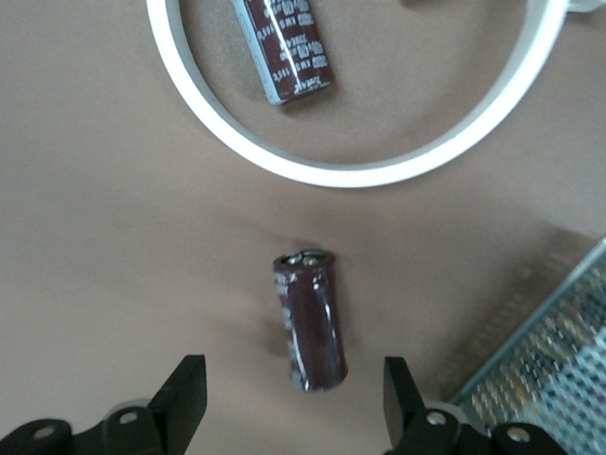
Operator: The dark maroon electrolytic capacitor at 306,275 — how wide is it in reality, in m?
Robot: 0.024
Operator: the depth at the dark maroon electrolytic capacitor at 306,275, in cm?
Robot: 18.7
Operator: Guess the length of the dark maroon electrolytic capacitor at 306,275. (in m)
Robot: 0.065
